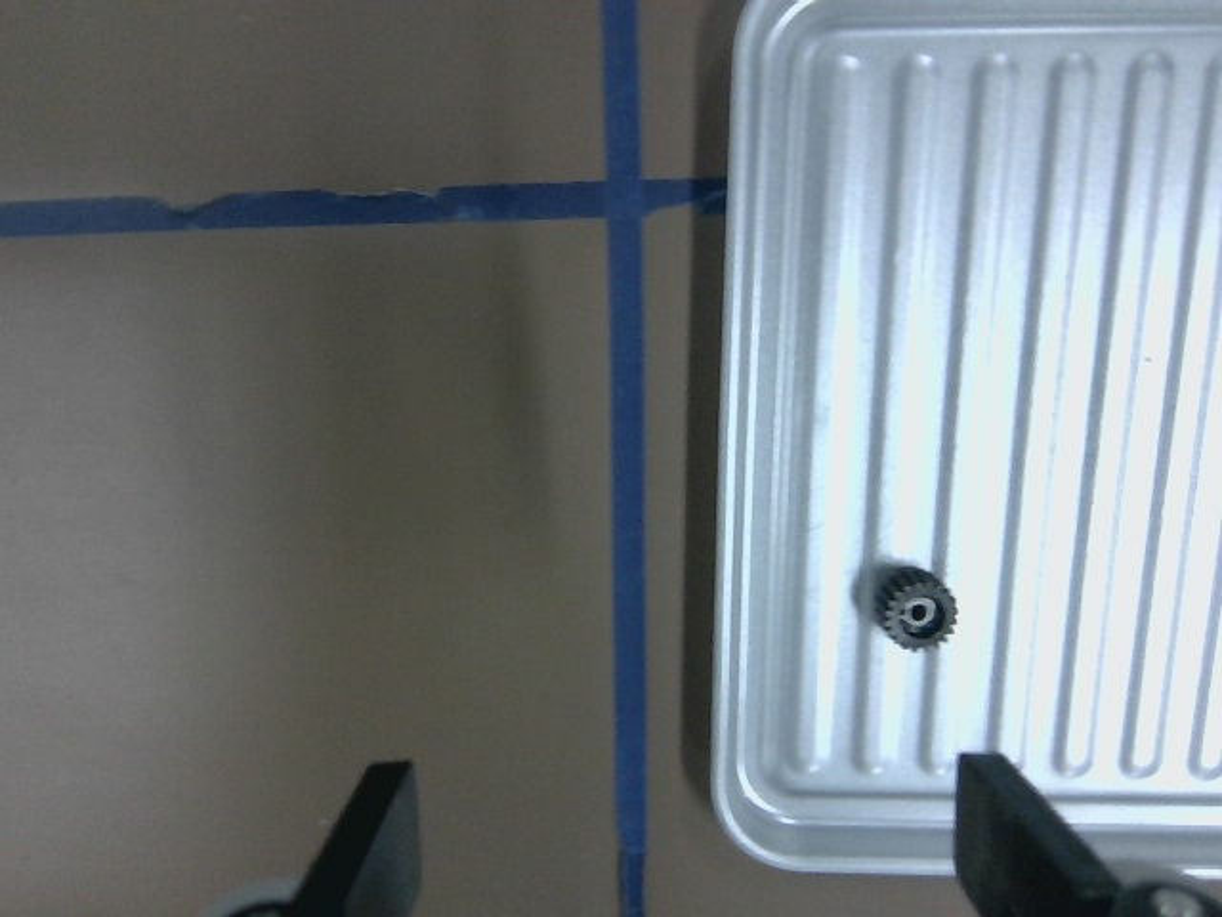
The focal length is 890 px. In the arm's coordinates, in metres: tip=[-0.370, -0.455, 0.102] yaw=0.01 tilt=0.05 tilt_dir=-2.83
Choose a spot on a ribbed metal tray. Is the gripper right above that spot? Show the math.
Ribbed metal tray: pixel (974, 390)
Going straight down, the gripper lands at: (674, 607)
Offset right in the image ≈ 0.084 m
Offset up in the image ≈ 0.063 m
Image right, in the arm's axes = (cos(yaw), sin(yaw)) = (cos(0.01), sin(0.01)) = (1.000, 0.010)
Image up, in the arm's axes = (-sin(yaw), cos(yaw)) = (-0.010, 1.000)
Move = offset right · image right + offset up · image up = 0.084 · (1.000, 0.010) + 0.063 · (-0.010, 1.000) = (0.083, 0.064) m
Target = tip + move = (-0.370, -0.455) + (0.083, 0.064) = (-0.287, -0.391) m
Length of the move = √(0.083² + 0.064²) = 0.105 m
Lined up (within 0.02 m)? 0.105 ≥ 0.02, so no
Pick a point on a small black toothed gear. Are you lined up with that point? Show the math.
Small black toothed gear: pixel (919, 610)
Going straight down, the gripper lands at: (674, 607)
Offset right in the image ≈ 0.070 m
Offset up in the image ≈ 0.001 m
Image right, in the arm's axes = (cos(yaw), sin(yaw)) = (cos(0.01), sin(0.01)) = (1.000, 0.010)
Image up, in the arm's axes = (-sin(yaw), cos(yaw)) = (-0.010, 1.000)
Move = offset right · image right + offset up · image up = 0.070 · (1.000, 0.010) + 0.001 · (-0.010, 1.000) = (0.070, 0.002) m
Target = tip + move = (-0.370, -0.455) + (0.070, 0.002) = (-0.300, -0.453) m
Length of the move = √(0.070² + 0.002²) = 0.070 m
Lined up (within 0.02 m)? 0.070 ≥ 0.02, so no
